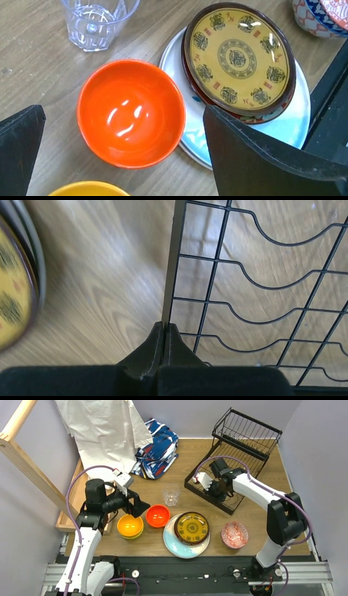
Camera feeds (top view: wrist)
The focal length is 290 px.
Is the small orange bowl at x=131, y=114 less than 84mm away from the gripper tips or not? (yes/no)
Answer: No
